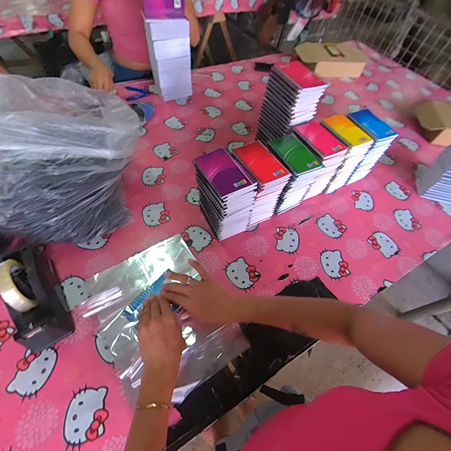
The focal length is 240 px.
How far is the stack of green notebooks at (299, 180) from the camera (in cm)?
68.2
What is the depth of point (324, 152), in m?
0.670
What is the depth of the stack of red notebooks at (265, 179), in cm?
65.3
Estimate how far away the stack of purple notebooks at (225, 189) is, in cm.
61.6
